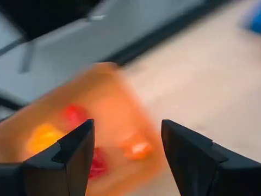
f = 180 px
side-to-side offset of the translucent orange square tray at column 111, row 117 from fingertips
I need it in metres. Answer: 0.011 metres left.
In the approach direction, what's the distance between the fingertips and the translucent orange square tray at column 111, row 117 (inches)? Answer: 4.8 inches.
